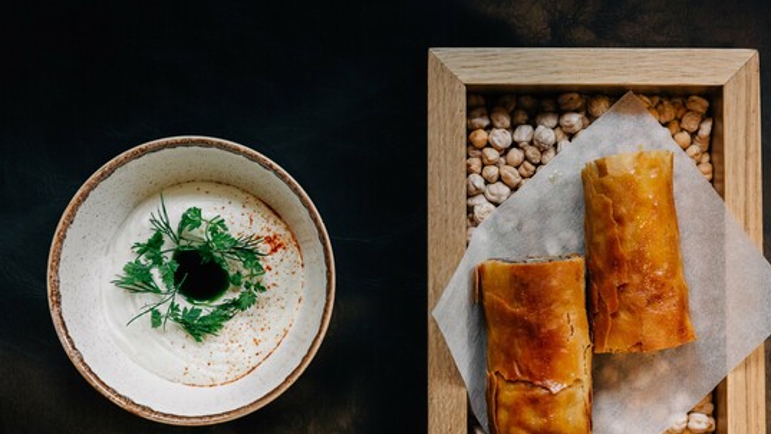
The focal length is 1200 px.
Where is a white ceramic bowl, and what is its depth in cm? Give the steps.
Position in the image: (94, 283)
Opposite edges: (96, 171), (272, 398)
Span in the image = sqrt((272 - 96)**2 + (398 - 171)**2) = 287 px
True span ~ 13.1 cm
Distance = focal length * true span / span in the image = 1200 * 13.1 / 287 = 54.8 cm
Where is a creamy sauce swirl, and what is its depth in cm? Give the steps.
Position in the image: (237, 329)
Opposite edges: (154, 372), (263, 203)
Span in the image = sqrt((263 - 154)**2 + (372 - 203)**2) = 201 px
True span ~ 9.5 cm
Distance = focal length * true span / span in the image = 1200 * 9.5 / 201 = 56.7 cm
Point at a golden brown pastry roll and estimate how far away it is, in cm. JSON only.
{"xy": [537, 358], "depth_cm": 54.4}
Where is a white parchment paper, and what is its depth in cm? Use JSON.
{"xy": [625, 377], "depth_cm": 56.7}
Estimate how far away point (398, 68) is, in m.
0.589
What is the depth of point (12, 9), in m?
0.591
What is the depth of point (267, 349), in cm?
56.1
